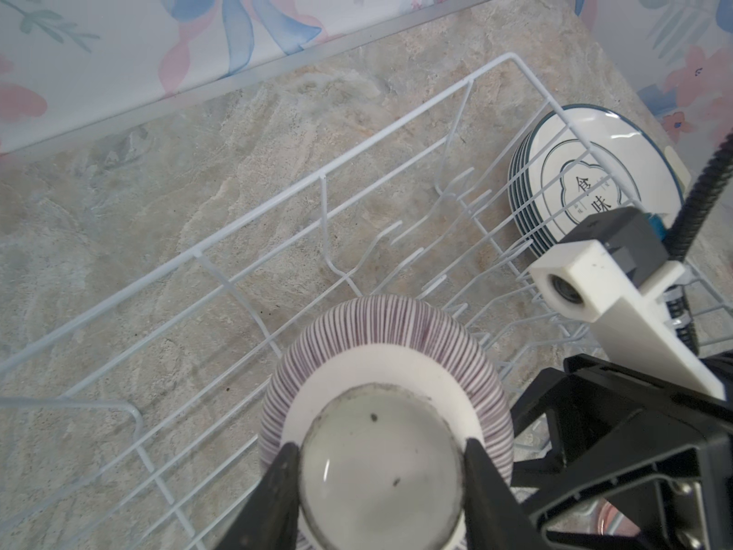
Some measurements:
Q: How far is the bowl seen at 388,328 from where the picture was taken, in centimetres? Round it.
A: About 11 cm.
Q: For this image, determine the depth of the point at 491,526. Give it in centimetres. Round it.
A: About 6 cm.
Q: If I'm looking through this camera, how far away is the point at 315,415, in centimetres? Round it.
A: About 10 cm.
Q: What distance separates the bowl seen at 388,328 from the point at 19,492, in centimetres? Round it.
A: About 30 cm.
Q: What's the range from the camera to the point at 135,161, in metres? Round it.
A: About 0.30 m.
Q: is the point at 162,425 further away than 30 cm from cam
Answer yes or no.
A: No.
